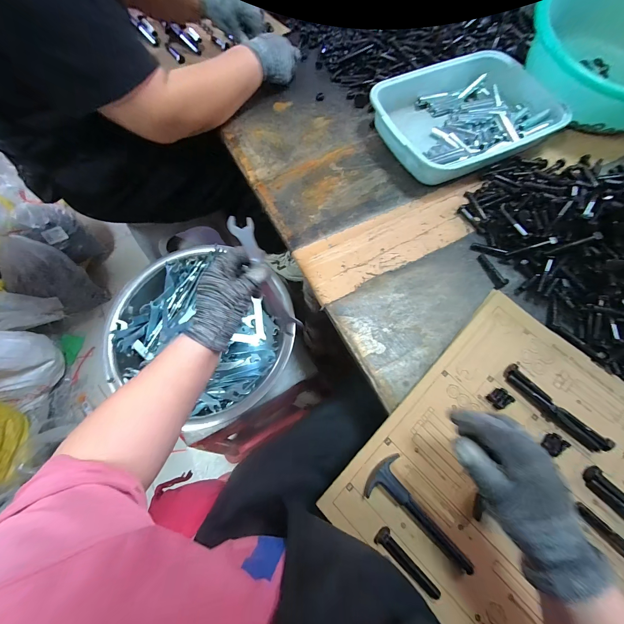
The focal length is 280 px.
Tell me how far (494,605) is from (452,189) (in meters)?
0.574

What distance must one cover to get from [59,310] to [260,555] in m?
1.328

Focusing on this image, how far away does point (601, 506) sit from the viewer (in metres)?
0.323

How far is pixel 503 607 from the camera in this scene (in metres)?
0.288

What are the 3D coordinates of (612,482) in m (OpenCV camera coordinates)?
(0.355, 0.201, 0.333)

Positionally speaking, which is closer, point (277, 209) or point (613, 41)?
point (277, 209)

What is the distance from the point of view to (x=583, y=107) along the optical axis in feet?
1.763

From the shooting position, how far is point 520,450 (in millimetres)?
234

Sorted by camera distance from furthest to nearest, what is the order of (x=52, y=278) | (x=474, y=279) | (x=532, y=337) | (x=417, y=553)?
1. (x=52, y=278)
2. (x=474, y=279)
3. (x=532, y=337)
4. (x=417, y=553)

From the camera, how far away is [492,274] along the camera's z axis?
44.2cm

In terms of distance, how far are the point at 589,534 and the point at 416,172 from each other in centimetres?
55.2

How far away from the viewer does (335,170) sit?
1.752 ft

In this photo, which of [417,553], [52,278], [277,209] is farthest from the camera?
[52,278]

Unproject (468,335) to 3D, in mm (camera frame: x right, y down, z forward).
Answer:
(219, 32, 395)

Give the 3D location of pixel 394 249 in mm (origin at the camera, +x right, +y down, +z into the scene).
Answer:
(135, -103, 465)

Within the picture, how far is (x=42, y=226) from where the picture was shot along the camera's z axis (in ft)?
3.794

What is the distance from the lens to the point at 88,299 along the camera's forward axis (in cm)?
117.7

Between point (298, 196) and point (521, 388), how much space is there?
0.448 meters

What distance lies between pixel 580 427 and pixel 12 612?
513mm

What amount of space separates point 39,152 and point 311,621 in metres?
0.847

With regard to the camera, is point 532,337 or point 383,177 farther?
point 383,177

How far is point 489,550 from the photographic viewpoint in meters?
0.307
